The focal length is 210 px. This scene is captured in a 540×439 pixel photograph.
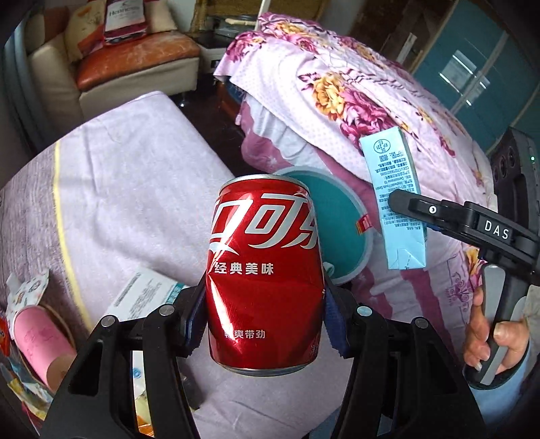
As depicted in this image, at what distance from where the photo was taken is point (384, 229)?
160 millimetres

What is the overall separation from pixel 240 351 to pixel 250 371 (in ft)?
0.039

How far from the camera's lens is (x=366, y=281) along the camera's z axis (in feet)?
1.778

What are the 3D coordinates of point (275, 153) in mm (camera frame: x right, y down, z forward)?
(37, -213, 639)

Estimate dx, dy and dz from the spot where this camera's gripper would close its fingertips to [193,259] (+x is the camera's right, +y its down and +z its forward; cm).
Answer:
(-7.7, 0.8, 8.5)

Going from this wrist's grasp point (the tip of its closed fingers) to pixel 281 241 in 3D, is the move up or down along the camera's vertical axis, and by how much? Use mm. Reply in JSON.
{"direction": "up", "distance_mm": 25}

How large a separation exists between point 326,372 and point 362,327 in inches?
7.24

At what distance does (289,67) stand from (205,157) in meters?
0.364

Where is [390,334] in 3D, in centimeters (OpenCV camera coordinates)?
(5.1, 4.6, 6.3)

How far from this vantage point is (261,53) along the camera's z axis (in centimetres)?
46.1

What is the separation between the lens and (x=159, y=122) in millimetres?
297

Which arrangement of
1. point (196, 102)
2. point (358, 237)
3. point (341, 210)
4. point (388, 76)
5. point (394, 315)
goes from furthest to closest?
1. point (196, 102)
2. point (388, 76)
3. point (394, 315)
4. point (341, 210)
5. point (358, 237)

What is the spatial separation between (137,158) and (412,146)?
51.4 centimetres

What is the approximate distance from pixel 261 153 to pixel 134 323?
653mm

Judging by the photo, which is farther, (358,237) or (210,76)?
(210,76)

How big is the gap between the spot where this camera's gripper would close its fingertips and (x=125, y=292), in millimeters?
128

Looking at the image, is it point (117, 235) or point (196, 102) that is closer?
point (117, 235)

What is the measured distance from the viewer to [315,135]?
0.446m

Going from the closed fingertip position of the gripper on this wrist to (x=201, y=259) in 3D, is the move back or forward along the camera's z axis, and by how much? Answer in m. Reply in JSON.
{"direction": "forward", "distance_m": 0.088}

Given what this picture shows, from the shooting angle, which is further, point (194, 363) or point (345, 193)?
point (345, 193)

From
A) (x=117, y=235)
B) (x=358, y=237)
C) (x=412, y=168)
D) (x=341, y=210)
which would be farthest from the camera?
(x=341, y=210)

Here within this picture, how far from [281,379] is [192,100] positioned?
140.1 cm

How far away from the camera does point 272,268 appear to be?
90mm

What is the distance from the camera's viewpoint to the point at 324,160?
48.2cm

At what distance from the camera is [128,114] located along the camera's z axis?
0.291 metres

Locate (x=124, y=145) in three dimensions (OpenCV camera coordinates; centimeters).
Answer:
(-22.3, -11.8, 26.0)

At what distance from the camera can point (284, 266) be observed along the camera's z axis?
0.092 m
